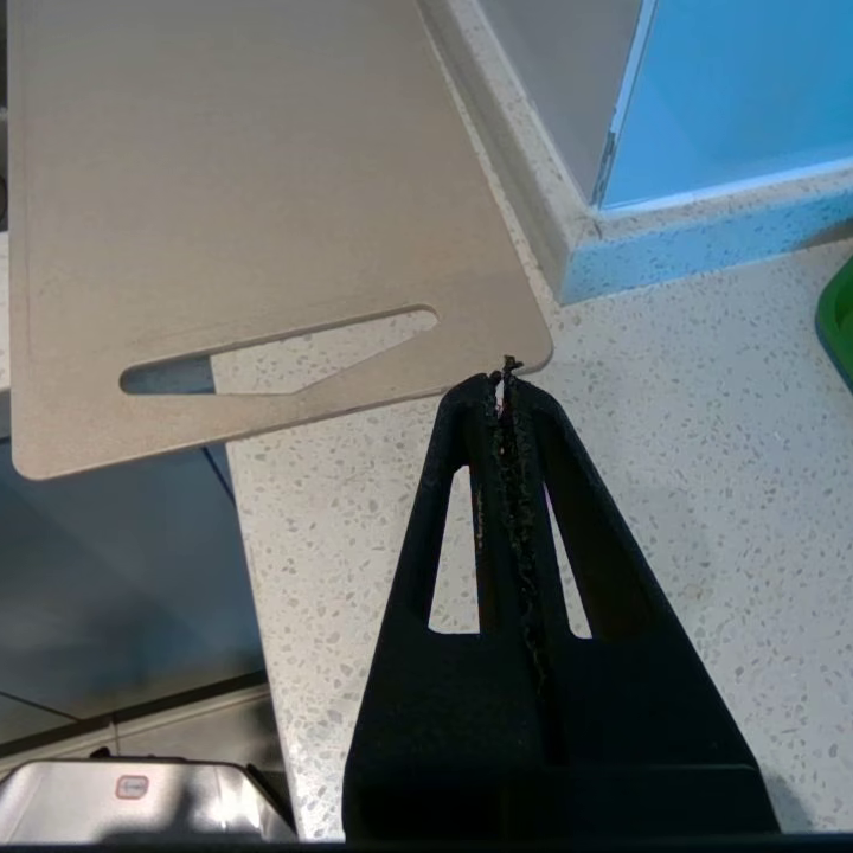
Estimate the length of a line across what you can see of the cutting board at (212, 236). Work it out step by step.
Actual span ~ 27.5 cm
Opposite edges: (11, 238), (507, 234)
Span in pixels = sqrt((507 - 11)**2 + (238 - 234)**2) = 496 px
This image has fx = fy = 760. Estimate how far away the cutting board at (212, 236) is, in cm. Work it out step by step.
Depth = focal length * actual span / span in pixels = 760 * 27.5 / 496 = 42.1 cm
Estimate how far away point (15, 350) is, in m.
0.391
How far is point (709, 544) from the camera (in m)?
0.338
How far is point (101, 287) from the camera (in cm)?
40.7
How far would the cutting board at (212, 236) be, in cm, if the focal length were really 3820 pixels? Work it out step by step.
Depth = focal length * actual span / span in pixels = 3820 * 27.5 / 496 = 211.8 cm
